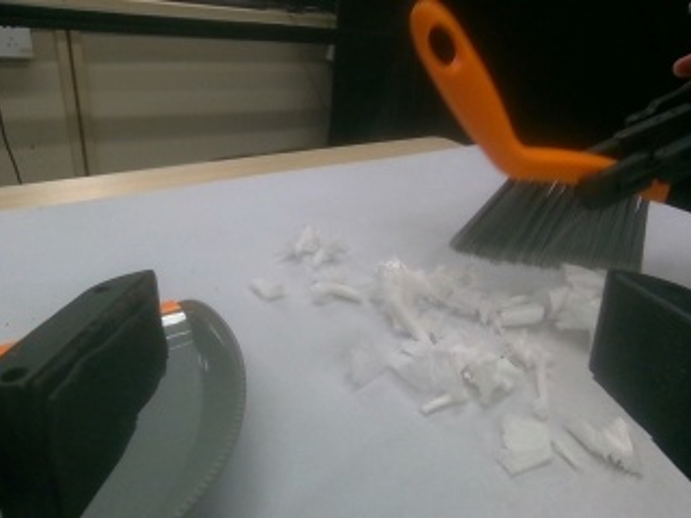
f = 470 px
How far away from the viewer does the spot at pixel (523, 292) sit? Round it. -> 34 cm
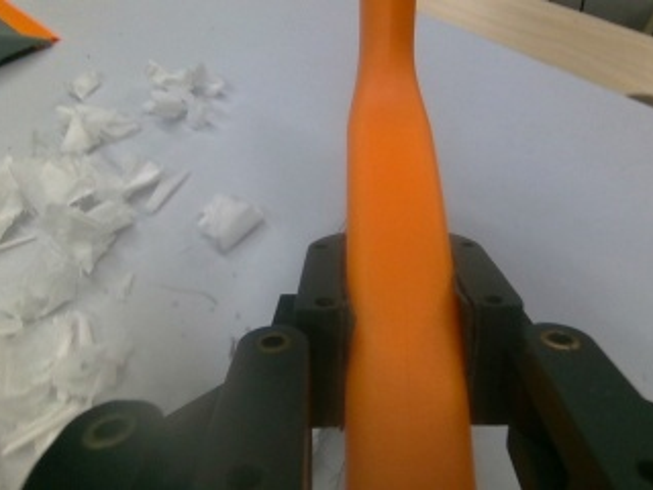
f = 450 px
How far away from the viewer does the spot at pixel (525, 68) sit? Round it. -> 24 cm
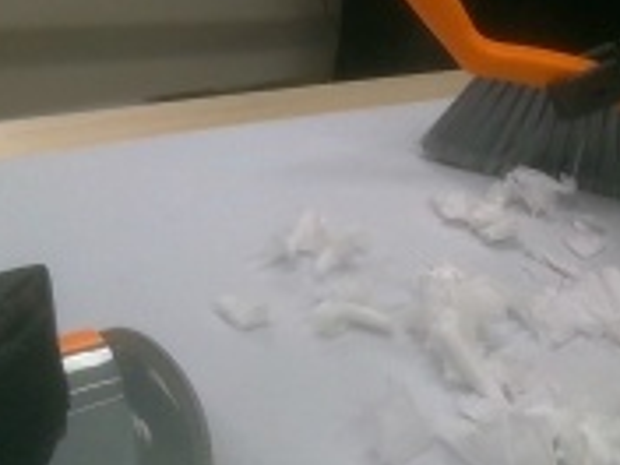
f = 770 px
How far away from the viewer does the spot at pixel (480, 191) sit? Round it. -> 44 cm
